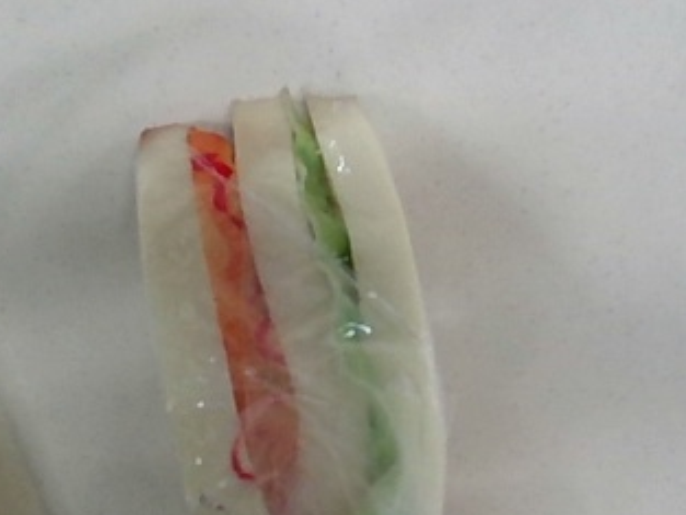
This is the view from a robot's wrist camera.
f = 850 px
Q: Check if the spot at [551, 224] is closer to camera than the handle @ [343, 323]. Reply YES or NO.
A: no handle in view
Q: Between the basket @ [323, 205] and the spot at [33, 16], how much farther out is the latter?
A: no basket in this image
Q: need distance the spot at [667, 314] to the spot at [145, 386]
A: approximately 13.0 cm
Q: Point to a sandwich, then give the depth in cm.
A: [288, 421], 12.5 cm
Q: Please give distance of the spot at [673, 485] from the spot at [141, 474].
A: approximately 14.0 cm
